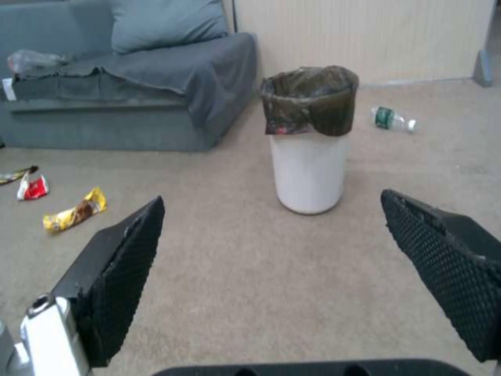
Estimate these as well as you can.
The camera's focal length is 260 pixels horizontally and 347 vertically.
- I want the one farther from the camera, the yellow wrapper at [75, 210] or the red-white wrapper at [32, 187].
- the red-white wrapper
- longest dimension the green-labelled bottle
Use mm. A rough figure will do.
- 168 mm
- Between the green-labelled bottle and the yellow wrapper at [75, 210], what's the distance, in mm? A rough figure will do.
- 1196 mm
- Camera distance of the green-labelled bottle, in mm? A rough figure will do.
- 1026 mm
